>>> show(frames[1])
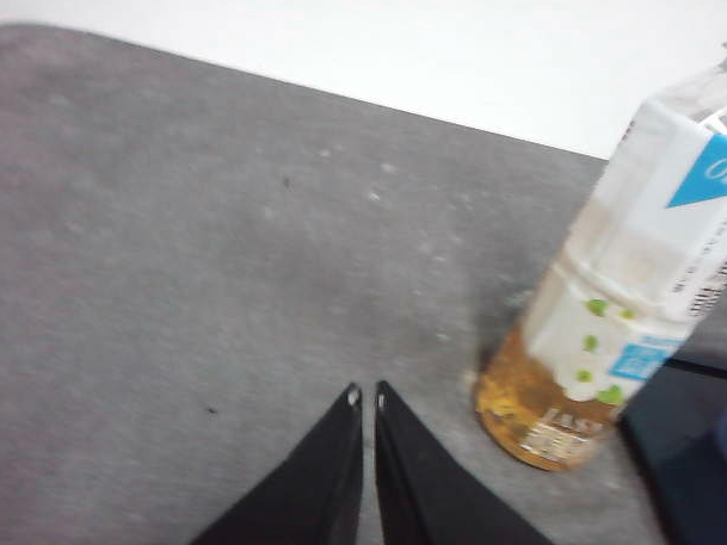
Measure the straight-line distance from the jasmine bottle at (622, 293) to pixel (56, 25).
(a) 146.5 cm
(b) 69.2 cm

b

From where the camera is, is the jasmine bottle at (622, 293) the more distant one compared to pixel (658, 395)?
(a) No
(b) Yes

a

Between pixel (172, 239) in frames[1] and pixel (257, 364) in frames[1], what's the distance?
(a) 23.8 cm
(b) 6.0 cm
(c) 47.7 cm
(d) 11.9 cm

d

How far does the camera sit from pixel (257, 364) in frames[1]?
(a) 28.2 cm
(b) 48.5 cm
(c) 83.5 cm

a

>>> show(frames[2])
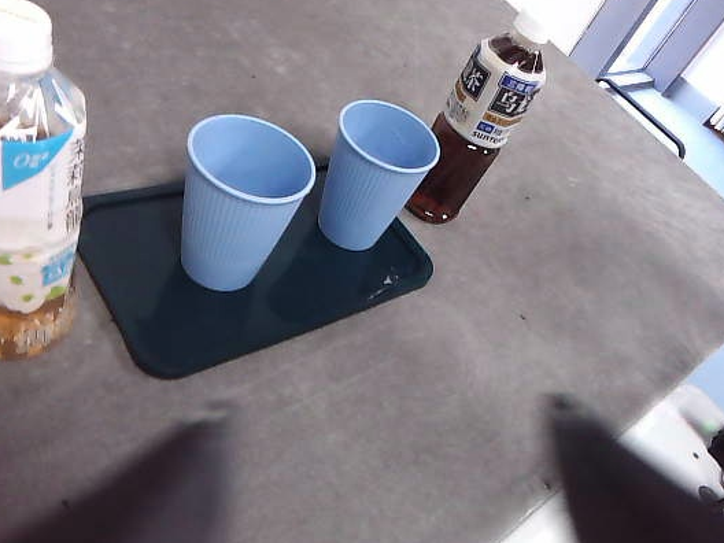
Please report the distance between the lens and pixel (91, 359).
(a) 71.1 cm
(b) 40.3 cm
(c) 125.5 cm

b

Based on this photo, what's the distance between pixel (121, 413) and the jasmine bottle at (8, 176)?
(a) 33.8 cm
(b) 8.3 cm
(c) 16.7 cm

c

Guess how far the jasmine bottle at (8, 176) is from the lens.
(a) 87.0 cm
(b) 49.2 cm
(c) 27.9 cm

c

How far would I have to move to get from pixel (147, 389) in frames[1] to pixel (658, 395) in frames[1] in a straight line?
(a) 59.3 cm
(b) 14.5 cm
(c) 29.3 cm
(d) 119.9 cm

c

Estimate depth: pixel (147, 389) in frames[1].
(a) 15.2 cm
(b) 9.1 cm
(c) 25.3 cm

c

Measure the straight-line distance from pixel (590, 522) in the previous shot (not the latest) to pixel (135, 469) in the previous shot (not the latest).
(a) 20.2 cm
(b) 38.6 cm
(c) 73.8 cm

a

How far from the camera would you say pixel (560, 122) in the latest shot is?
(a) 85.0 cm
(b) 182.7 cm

a

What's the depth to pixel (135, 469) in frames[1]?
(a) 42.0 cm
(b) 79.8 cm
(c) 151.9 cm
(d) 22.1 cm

d

